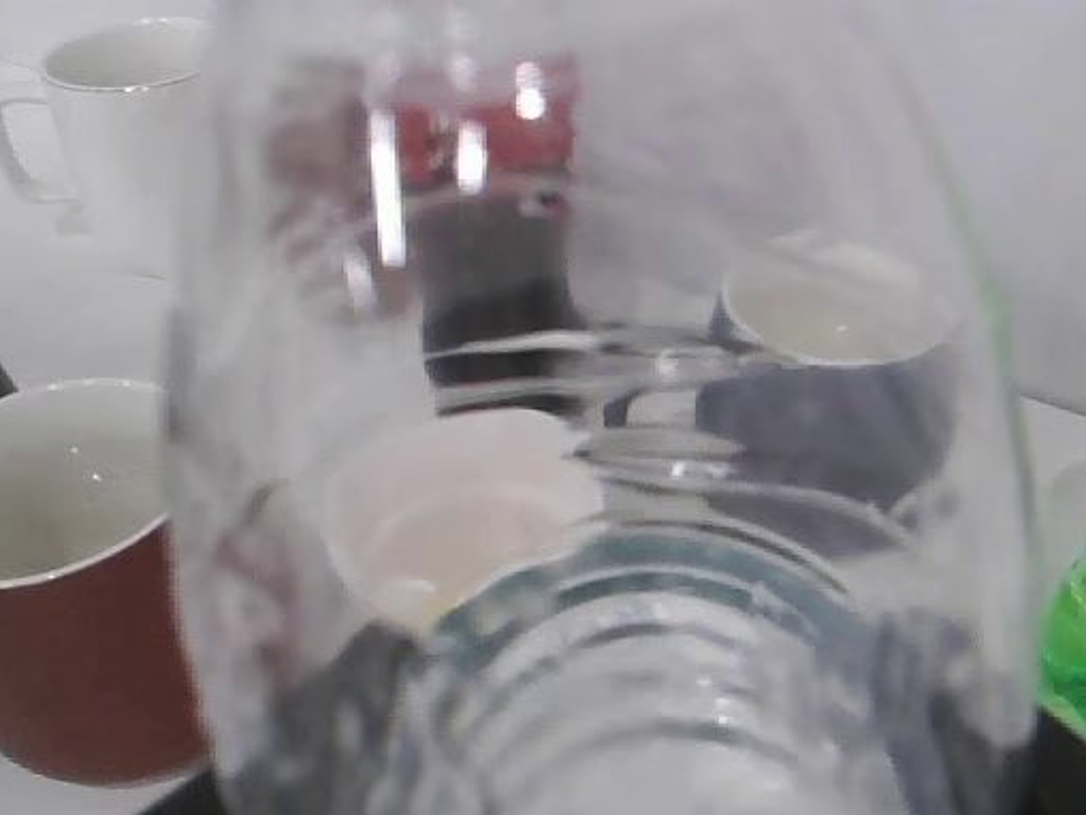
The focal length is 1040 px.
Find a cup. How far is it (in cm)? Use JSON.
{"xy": [86, 688], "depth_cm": 26.4}
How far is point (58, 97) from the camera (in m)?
0.436
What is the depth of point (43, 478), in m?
0.299
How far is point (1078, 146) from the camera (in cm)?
36.6
